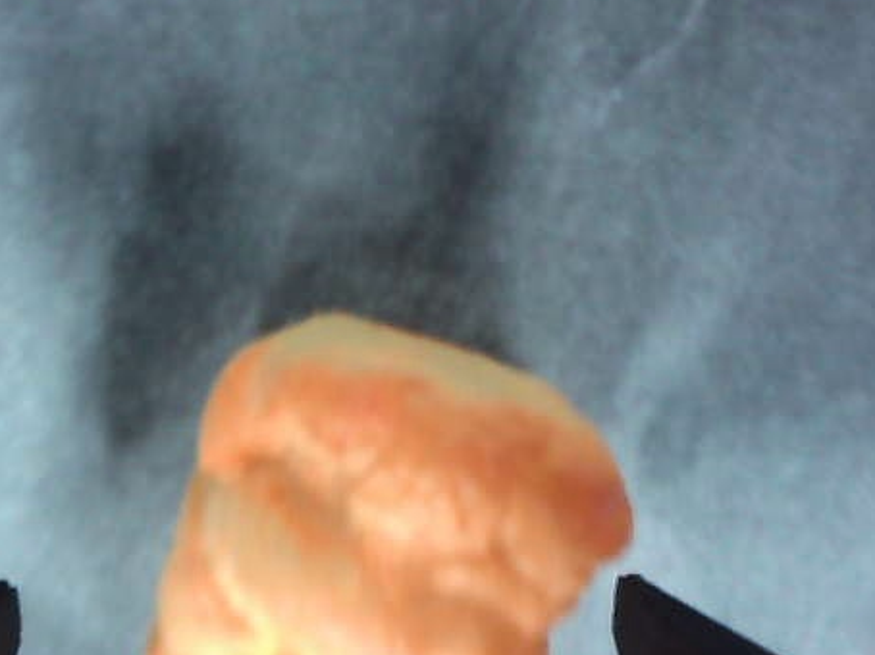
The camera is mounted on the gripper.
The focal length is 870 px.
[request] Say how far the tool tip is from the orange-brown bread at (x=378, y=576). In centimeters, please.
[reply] About 2.1 centimeters straight-line.
